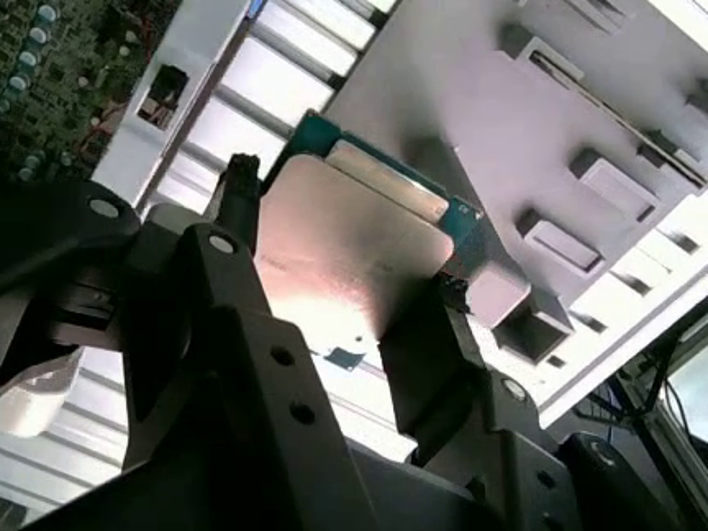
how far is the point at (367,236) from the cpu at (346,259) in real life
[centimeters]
0.7 cm

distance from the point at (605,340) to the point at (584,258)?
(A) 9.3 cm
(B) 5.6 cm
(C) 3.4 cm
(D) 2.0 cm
A

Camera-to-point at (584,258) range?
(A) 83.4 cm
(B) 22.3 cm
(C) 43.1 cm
C

